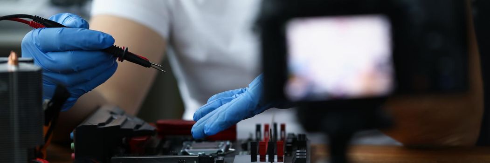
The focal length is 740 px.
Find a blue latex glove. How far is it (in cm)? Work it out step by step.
Location: (70, 56)
Edge pixels: (27, 34), (109, 77)
Size in the image = √((109 − 27)² + (77 − 34)²) = 93 px
Actual size ≈ 9.5 cm
Depth = focal length × actual size ÷ size in the image = 740 × 9.5 ÷ 93 = 75.6 cm
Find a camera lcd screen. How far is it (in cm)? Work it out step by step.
Location: (339, 57)
Edge pixels: (287, 62), (392, 51)
Size in the image = √((392 − 287)² + (62 − 51)²) = 106 px
Actual size ≈ 7.5 cm
Depth = focal length × actual size ÷ size in the image = 740 × 7.5 ÷ 106 = 52.4 cm
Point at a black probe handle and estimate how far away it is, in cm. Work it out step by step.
Location: (108, 50)
Edge pixels: (33, 16), (151, 66)
Size in the image = √((151 − 33)² + (66 − 16)²) = 128 px
Actual size ≈ 12.7 cm
Depth = focal length × actual size ÷ size in the image = 740 × 12.7 ÷ 128 = 73.4 cm
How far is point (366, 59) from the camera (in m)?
0.528
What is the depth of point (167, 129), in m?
0.843
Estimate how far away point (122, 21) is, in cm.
109.1
